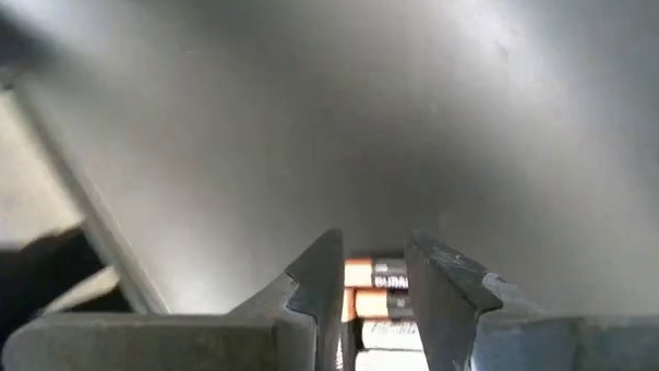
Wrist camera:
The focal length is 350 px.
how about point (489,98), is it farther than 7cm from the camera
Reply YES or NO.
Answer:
YES
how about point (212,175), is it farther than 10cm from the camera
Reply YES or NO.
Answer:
YES
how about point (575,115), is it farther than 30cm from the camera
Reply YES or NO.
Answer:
NO
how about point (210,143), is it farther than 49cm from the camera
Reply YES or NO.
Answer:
NO
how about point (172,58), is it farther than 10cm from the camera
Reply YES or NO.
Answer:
YES
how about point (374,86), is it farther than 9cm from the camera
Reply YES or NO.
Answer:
YES
